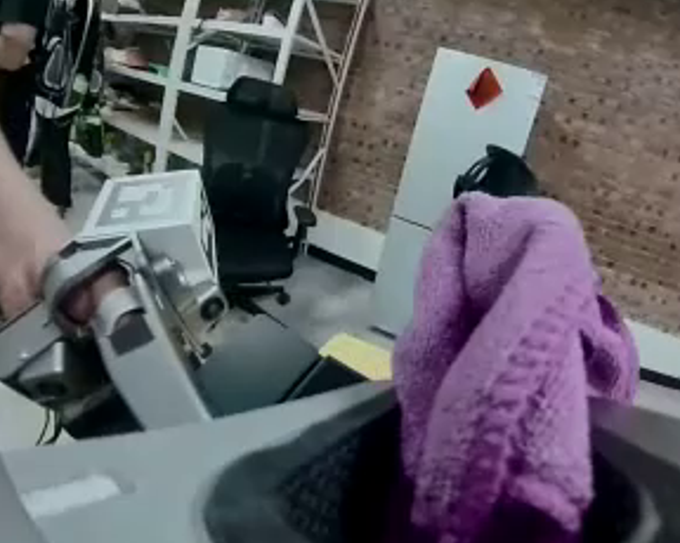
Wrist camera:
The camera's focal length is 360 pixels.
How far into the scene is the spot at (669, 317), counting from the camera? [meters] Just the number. 1.53
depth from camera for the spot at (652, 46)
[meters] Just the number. 1.19
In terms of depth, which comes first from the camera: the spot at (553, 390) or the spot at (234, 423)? spot at (553, 390)
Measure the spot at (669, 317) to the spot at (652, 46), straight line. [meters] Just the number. 1.62
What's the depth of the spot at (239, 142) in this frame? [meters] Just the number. 1.64
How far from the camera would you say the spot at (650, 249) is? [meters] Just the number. 1.51
